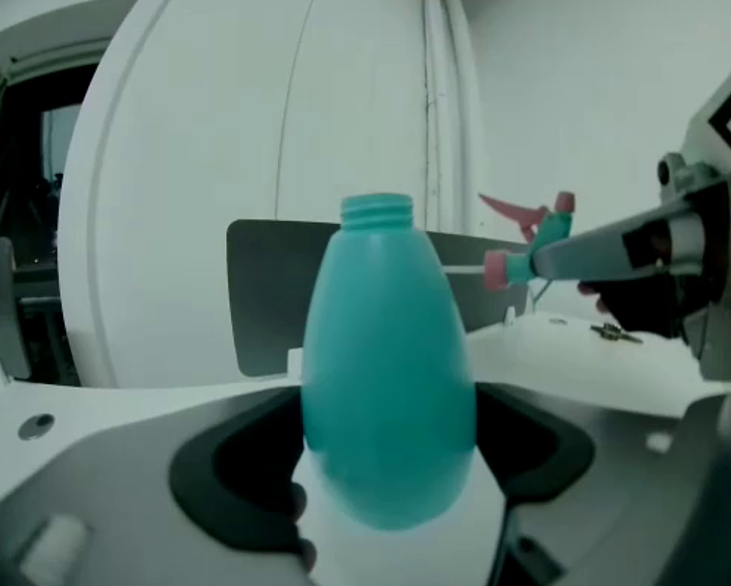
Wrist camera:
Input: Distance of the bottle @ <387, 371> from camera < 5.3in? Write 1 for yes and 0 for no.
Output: 1
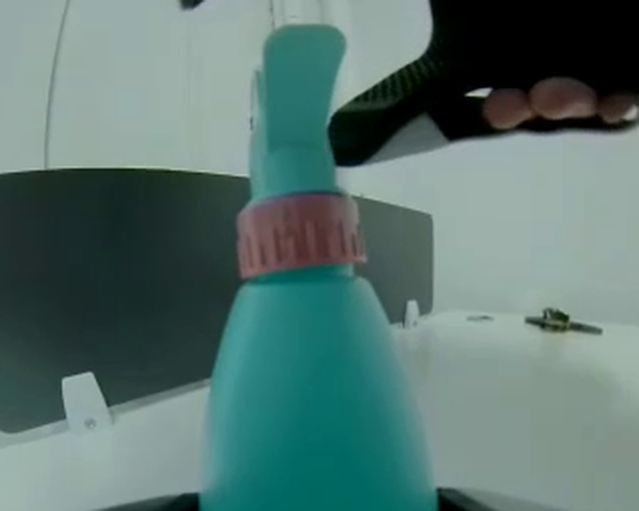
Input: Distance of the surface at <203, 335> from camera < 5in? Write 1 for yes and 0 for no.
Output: 0
